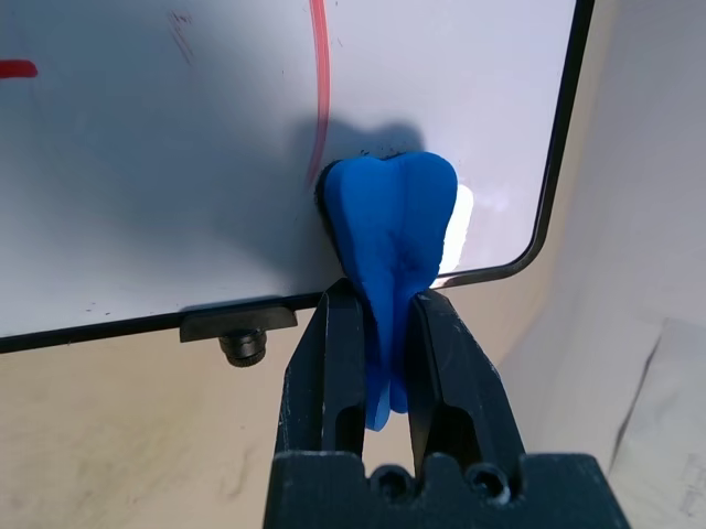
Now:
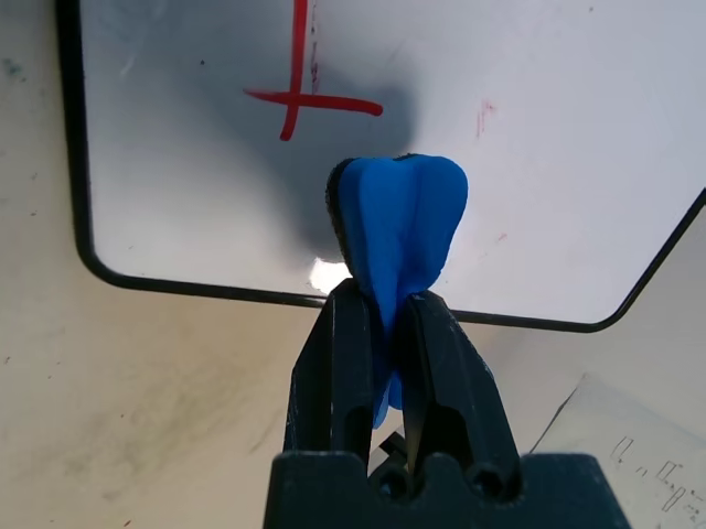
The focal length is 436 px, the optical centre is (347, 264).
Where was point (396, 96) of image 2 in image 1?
[126, 68]
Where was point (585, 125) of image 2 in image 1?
[398, 25]
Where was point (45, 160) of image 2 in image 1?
out of view
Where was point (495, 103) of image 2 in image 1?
[259, 35]
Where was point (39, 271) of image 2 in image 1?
out of view
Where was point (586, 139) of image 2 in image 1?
[409, 43]
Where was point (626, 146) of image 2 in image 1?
[471, 35]
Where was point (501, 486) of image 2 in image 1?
on the gripper
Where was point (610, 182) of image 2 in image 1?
[474, 88]
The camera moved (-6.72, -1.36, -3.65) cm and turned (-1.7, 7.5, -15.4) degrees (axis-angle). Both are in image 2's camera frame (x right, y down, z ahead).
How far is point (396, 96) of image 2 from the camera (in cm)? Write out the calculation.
Match in image 1: (126, 68)
Lens distortion: small
Without the rotation = (126, 68) rotated by (1.7, -7.5, 15.4) degrees = (115, -27)
Parallax in x = 115 - 396 = -281 px
Pixels from centre = 115 - 347 = -232 px
Depth = (focal length · move right - pixels from centre · move ahead) / parallax = (436 · (-6.72) - (-232) · (-3.65)) / (-281) = (-2929.92 - 846.8) / (-281) = -3776.72 / (-281) = 13.4 cm
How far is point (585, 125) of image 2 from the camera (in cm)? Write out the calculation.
Match in image 1: (398, 25)
Lens distortion: small
Without the rotation = (398, 25) rotated by (1.7, -7.5, 15.4) degrees = (405, 27)
Parallax in x = 405 - 585 = -180 px
Pixels from centre = 405 - 347 = 58 px
Depth = (focal length · move right - pixels from centre · move ahead) / parallax = (436 · (-6.72) - 58 · (-3.65)) / (-180) = (-2929.92 - (-211.7)) / (-180) = -2718.22 / (-180) = 15.1 cm
